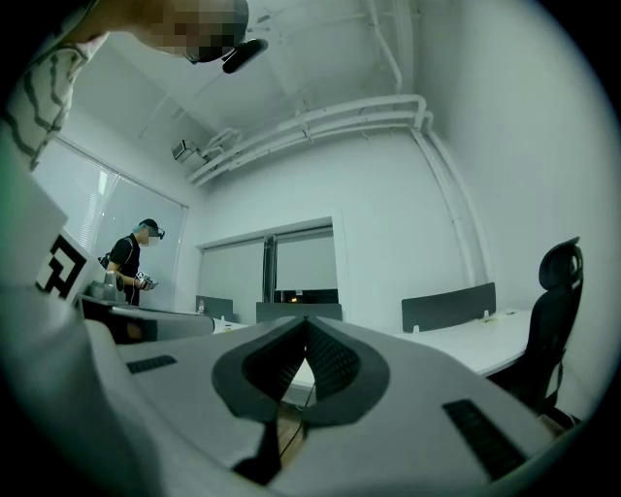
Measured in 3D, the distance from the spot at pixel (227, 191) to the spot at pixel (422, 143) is 265 cm.
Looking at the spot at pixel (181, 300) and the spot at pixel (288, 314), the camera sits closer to the spot at pixel (288, 314).
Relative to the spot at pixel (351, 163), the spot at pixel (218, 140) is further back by 26 cm.
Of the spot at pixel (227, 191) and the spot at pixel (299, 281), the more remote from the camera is the spot at pixel (227, 191).
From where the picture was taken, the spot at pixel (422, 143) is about 115 cm away.
